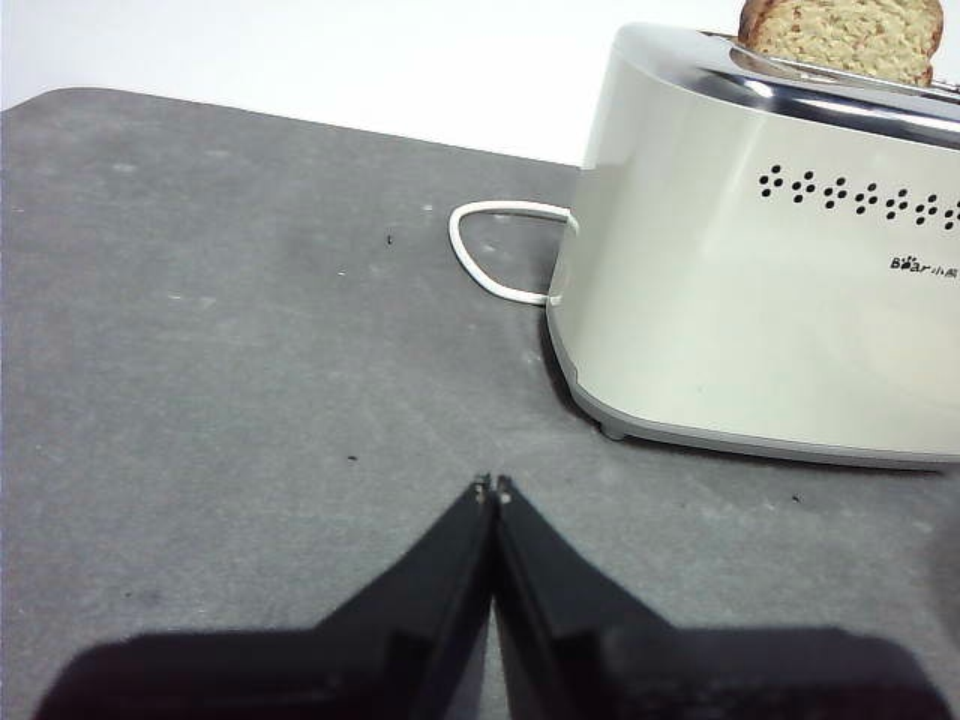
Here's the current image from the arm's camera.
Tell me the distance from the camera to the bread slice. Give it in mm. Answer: 328 millimetres
